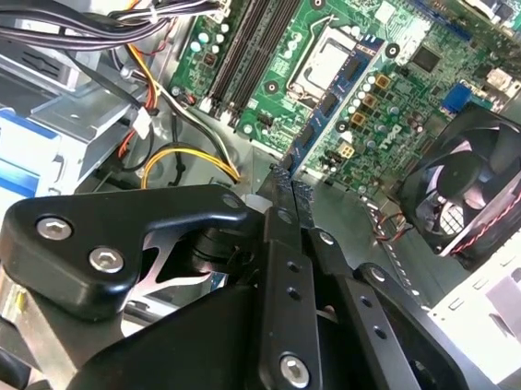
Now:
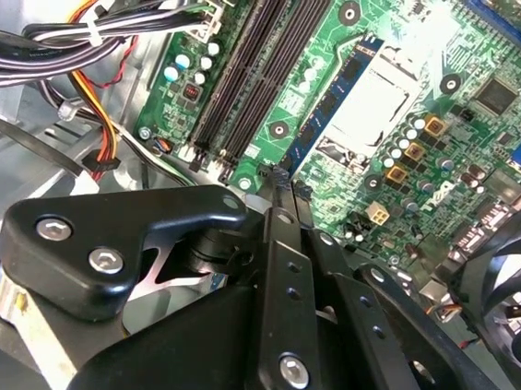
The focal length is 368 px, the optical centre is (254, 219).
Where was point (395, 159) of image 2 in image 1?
[356, 107]
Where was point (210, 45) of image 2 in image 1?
[222, 25]
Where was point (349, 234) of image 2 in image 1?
[325, 166]
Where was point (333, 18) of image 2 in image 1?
[306, 5]
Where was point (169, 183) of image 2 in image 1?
[191, 131]
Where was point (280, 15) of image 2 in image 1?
[270, 3]
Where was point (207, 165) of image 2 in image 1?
[220, 115]
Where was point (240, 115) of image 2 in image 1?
[243, 76]
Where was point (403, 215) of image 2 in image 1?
[366, 152]
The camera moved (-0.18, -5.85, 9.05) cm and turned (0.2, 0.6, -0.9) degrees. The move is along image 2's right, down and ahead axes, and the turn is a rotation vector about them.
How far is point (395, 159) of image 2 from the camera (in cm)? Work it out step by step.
In image 1: (356, 107)
Lens distortion: small
With the camera's turn undone = (356, 107) rotated by (-0.2, -0.6, 0.9) degrees = (353, 110)
Shift in y = 110 − 159 = -49 px
Pixels from centre = 110 − 219 = -109 px
Depth = (focal length × move down − pixels from centre × move ahead) ÷ shift = (368 × (-5.85) − (-109) × 9.05) ÷ (-49) = (-2152.8 − (-986.45)) ÷ (-49) = -1166.35 ÷ (-49) = 23.8 cm
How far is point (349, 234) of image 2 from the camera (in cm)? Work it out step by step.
In image 1: (325, 166)
Lens distortion: small
With the camera's turn undone = (325, 166) rotated by (-0.2, -0.6, 0.9) degrees = (322, 169)
Shift in y = 169 − 234 = -65 px
Pixels from centre = 169 − 219 = -50 px
Depth = (focal length × move down − pixels from centre × move ahead) ÷ shift = (368 × (-5.85) − (-50) × 9.05) ÷ (-65) = (-2152.8 − (-452.5)) ÷ (-65) = -1700.3 ÷ (-65) = 26.2 cm
